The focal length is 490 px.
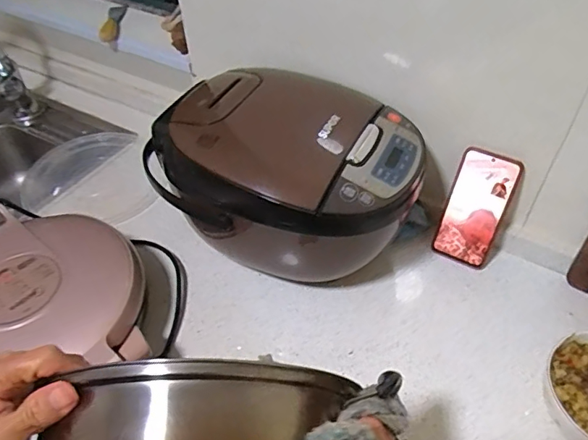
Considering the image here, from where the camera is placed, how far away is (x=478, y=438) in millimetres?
549

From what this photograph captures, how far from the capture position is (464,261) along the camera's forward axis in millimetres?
713

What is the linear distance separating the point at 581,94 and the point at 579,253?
0.218 m

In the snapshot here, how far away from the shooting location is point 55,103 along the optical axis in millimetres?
1034

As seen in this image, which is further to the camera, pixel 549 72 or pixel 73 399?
pixel 549 72

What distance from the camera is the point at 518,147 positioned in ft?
2.062

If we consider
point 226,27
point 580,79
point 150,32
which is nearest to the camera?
point 580,79

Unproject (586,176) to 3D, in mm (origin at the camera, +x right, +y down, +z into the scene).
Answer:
(361, -54, 608)

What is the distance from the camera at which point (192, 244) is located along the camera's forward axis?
2.460 ft

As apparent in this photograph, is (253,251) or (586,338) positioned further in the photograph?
(253,251)

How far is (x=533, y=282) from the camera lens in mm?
695

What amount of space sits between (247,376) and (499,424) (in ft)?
1.240

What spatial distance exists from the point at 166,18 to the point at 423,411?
32.76 inches

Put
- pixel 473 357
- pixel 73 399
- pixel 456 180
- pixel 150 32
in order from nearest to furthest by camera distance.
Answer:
1. pixel 73 399
2. pixel 473 357
3. pixel 456 180
4. pixel 150 32

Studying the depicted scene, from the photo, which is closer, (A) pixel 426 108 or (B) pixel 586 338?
(B) pixel 586 338

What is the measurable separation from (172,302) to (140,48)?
0.521 metres

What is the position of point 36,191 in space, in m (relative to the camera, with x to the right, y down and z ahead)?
(-0.457, -0.051, 0.872)

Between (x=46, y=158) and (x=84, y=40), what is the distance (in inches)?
11.37

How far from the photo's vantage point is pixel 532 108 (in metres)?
0.588

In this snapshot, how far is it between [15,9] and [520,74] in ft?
3.382

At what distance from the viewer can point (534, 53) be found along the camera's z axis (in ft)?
1.821

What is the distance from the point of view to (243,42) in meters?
0.858

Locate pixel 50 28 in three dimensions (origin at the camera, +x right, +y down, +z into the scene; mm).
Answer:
(-518, -407, 1043)
